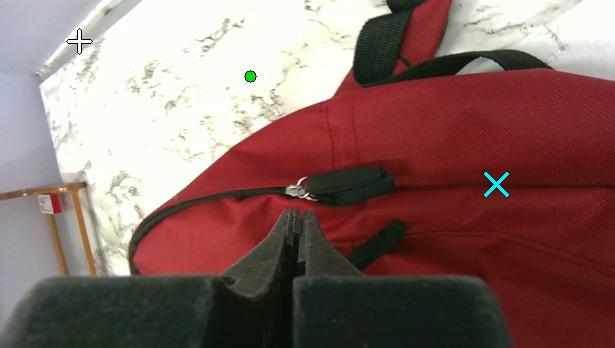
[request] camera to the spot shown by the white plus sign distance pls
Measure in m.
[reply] 0.502 m
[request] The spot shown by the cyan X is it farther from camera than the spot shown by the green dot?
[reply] no
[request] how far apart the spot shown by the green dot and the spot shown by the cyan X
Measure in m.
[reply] 0.220 m
